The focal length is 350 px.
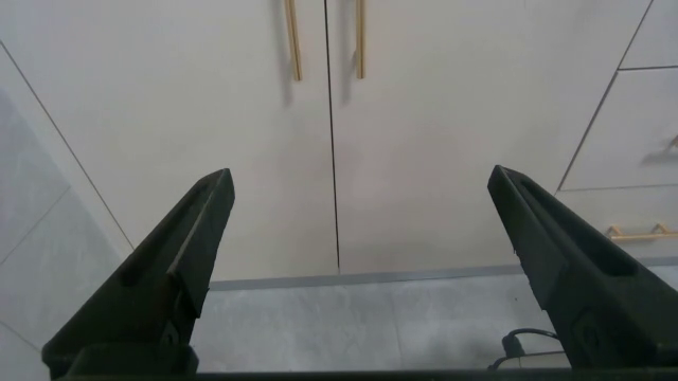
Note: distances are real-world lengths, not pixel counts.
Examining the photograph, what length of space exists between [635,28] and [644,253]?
59.4cm

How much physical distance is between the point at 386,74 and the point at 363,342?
1.883 feet

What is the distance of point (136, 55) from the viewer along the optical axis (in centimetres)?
42.5

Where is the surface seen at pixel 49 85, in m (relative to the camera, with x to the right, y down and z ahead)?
(-0.365, -0.139, 0.440)

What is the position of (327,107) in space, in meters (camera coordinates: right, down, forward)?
(-0.010, -0.123, 0.493)

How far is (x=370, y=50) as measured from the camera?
0.44 m

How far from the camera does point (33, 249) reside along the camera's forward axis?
0.49 metres

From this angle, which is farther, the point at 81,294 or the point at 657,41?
the point at 81,294

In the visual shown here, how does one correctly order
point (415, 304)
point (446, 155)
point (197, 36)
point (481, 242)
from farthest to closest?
point (415, 304), point (481, 242), point (446, 155), point (197, 36)

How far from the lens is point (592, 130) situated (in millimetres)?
545

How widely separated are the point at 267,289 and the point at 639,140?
809 mm

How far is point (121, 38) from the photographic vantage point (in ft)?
1.35

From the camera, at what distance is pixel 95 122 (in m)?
0.48

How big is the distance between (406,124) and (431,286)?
1.635ft

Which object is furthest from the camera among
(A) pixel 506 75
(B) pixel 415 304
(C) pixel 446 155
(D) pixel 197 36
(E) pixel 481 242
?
(B) pixel 415 304

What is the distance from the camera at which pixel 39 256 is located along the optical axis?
49.9 centimetres

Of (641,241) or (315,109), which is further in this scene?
(641,241)

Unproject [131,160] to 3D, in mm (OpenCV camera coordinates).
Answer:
(-308, -51, 523)

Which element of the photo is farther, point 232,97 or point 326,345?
point 326,345

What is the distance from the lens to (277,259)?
2.333 ft

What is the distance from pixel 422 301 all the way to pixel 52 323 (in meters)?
0.71

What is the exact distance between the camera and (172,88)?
0.46 metres

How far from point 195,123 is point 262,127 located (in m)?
0.09
